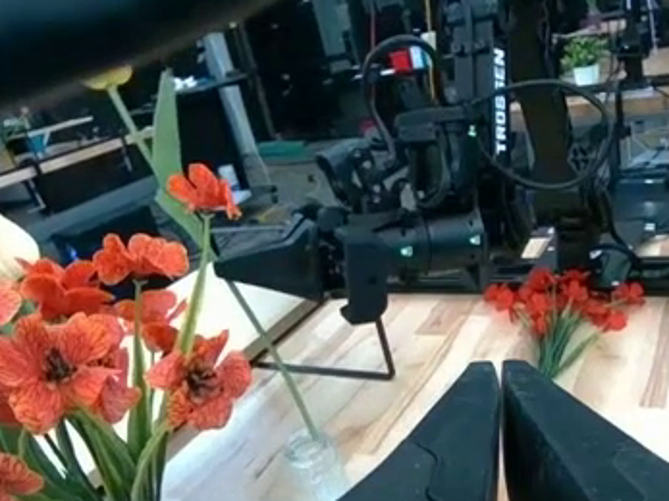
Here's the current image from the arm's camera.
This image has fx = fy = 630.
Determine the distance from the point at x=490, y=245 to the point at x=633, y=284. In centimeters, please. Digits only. 27.9
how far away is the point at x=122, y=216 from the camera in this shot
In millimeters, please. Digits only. 3696
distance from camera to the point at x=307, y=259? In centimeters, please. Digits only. 45.8
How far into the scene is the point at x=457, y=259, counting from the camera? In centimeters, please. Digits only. 48.8
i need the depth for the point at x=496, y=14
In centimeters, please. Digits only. 52.1
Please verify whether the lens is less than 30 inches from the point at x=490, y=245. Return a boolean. True
